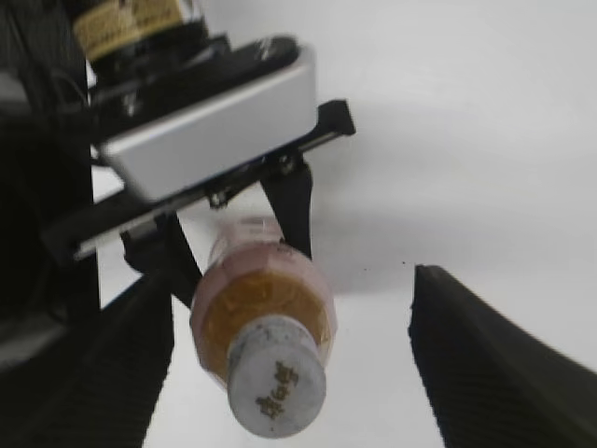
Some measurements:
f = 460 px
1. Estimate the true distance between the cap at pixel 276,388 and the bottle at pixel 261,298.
4.3 cm
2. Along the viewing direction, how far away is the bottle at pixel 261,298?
17.1 cm
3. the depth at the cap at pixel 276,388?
13.3 cm
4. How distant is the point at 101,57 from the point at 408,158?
23.9 cm
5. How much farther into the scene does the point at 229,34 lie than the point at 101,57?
15.5 cm
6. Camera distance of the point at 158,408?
34.4 cm
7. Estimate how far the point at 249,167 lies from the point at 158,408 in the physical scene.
22.6 cm
